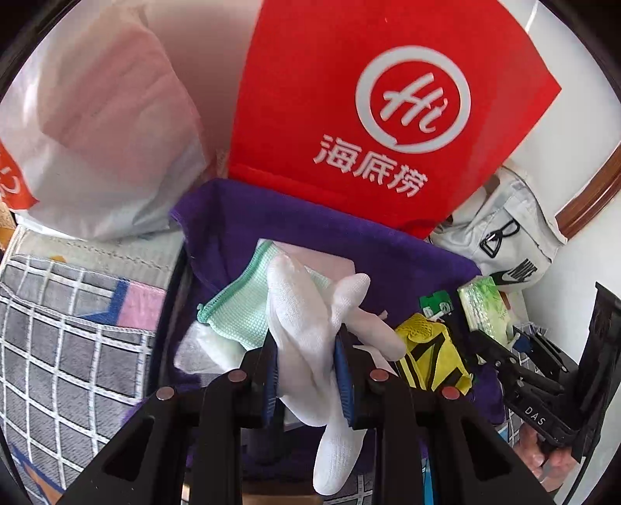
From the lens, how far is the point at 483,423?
0.047 meters

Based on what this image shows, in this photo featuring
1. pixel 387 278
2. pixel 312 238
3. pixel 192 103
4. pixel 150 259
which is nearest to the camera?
pixel 192 103

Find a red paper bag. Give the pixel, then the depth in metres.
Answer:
(372, 97), 0.121 metres

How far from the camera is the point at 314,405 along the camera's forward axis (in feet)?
0.357

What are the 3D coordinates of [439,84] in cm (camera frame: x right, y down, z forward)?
(8.7, -12.1, 10.2)

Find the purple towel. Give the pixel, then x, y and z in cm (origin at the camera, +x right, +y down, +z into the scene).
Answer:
(241, 221), at (-5.6, -4.1, 19.4)

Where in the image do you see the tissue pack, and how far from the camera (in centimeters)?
[484,306], 16.6 centimeters

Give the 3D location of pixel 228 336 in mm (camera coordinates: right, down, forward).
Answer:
(-42, 35, 120)

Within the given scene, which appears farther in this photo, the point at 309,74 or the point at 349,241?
the point at 349,241

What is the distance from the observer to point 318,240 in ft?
0.715

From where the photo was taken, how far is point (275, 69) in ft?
0.355

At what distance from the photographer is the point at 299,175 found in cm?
18.7

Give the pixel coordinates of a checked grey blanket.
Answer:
(65, 349)

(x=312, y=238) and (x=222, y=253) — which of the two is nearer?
(x=222, y=253)

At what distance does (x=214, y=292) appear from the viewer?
167 millimetres

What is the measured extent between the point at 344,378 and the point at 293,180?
0.162 meters

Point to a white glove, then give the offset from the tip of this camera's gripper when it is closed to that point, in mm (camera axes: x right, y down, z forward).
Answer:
(310, 330), offset (2, -6, -21)

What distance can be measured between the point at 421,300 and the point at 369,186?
139 mm

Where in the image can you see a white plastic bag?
(97,128)

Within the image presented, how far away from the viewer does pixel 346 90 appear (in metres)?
0.119

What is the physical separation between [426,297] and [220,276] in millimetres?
218

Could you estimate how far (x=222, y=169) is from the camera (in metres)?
0.191

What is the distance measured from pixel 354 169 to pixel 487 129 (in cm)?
12.1
